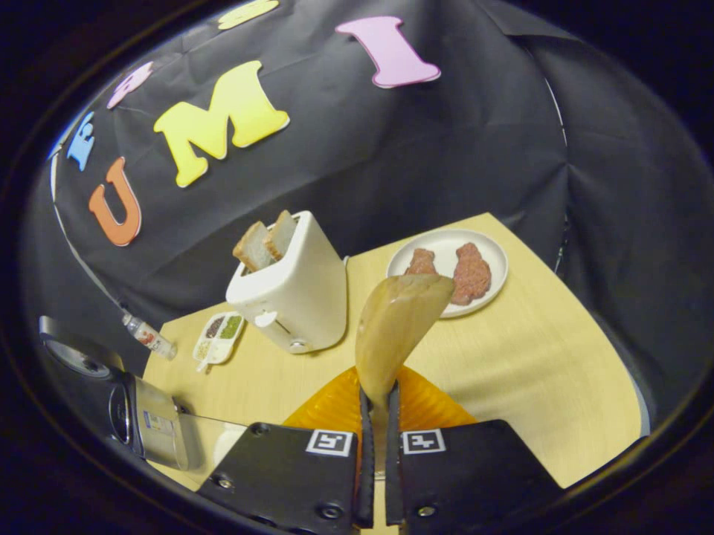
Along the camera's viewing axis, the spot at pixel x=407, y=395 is 10.0 cm out.
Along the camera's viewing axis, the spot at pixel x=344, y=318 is 37.0 cm out.
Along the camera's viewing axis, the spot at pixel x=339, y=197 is 56.9 cm out.
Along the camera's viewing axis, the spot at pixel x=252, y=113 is 42.5 cm out.
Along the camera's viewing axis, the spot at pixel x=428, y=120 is 45.6 cm out.
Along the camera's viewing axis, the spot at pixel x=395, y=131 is 47.4 cm out.
